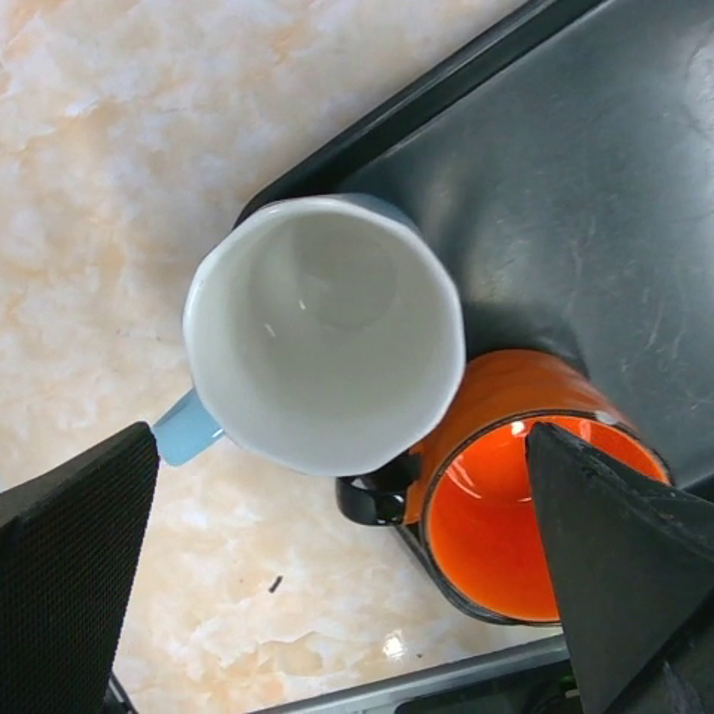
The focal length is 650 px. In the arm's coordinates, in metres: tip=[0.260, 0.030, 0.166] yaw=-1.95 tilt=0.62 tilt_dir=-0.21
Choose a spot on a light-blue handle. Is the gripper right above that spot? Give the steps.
Light-blue handle: pixel (188, 430)
Where the gripper would land: (378, 322)
Gap right in the image: about -0.056 m
Gap up in the image: about -0.020 m
Image right, in the arm's axes = (cos(yaw), sin(yaw)) = (cos(-1.95), sin(-1.95)) = (-0.370, -0.929)
Image up, in the arm's axes = (-sin(yaw), cos(yaw)) = (0.929, -0.370)
Move = gap right * image right + gap up * image up = -0.056 * (-0.370, -0.929) + (-0.020) * (0.929, -0.370) = (0.002, 0.059) m
New position = tip + move = (0.260, 0.030) + (0.002, 0.059) = (0.262, 0.089) m
Distance to move = sqrt(0.002^2 + 0.059^2) = 0.059 m
Lined up (within 0.02 m)? 0.059 >= 0.02, so no
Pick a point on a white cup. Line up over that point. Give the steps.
White cup: pixel (323, 308)
Where the gripper would land: (378, 322)
Gap right in the image: about -0.025 m
Gap up in the image: about 0.004 m
Image right, in the arm's axes = (cos(yaw), sin(yaw)) = (cos(-1.95), sin(-1.95)) = (-0.370, -0.929)
Image up, in the arm's axes = (-sin(yaw), cos(yaw)) = (0.929, -0.370)
Move = gap right * image right + gap up * image up = -0.025 * (-0.370, -0.929) + 0.004 * (0.929, -0.370) = (0.013, 0.022) m
New position = tip + move = (0.260, 0.030) + (0.013, 0.022) = (0.273, 0.052) m
Distance to move = sqrt(0.013^2 + 0.022^2) = 0.026 m
Lined up before the move (within 0.02 m)? 0.026 >= 0.02, so no
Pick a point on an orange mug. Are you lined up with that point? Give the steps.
Orange mug: pixel (402, 497)
Where the gripper would land: (378, 322)
Gap right in the image: about 0.014 m
Gap up in the image: about -0.056 m
Image right, in the arm's axes = (cos(yaw), sin(yaw)) = (cos(-1.95), sin(-1.95)) = (-0.370, -0.929)
Image up, in the arm's axes = (-sin(yaw), cos(yaw)) = (0.929, -0.370)
Move = gap right * image right + gap up * image up = 0.014 * (-0.370, -0.929) + (-0.056) * (0.929, -0.370) = (-0.057, 0.008) m
New position = tip + move = (0.260, 0.030) + (-0.057, 0.008) = (0.203, 0.038) m
Distance to move = sqrt((-0.057)^2 + 0.008^2) = 0.058 m
Lined up (within 0.02 m)? 0.058 >= 0.02, so no
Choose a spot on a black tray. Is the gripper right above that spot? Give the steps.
Black tray: pixel (670, 167)
Where the gripper would land: (378, 322)
Gap right in the image: about 0.119 m
Gap up in the image: about 0.066 m
Image right, in the arm's axes = (cos(yaw), sin(yaw)) = (cos(-1.95), sin(-1.95)) = (-0.370, -0.929)
Image up, in the arm's axes = (-sin(yaw), cos(yaw)) = (0.929, -0.370)
Move = gap right * image right + gap up * image up = 0.119 * (-0.370, -0.929) + 0.066 * (0.929, -0.370) = (0.017, -0.135) m
New position = tip + move = (0.260, 0.030) + (0.017, -0.135) = (0.277, -0.105) m
Distance to move = sqrt(0.017^2 + (-0.135)^2) = 0.136 m
Lined up (within 0.02 m)? 0.136 >= 0.02, so no
